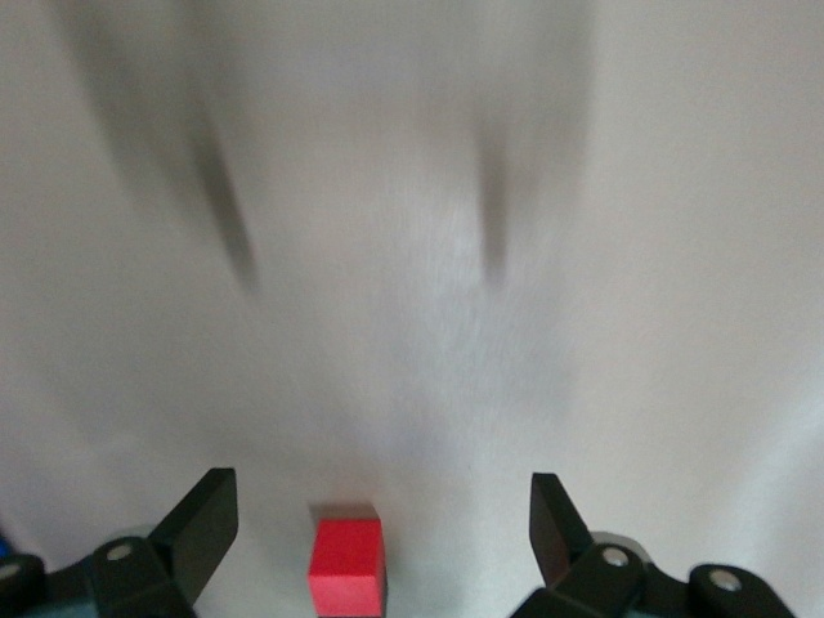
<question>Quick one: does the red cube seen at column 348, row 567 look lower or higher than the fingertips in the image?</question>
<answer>Lower.</answer>
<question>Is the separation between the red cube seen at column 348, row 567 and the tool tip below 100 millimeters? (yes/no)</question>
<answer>Yes.</answer>
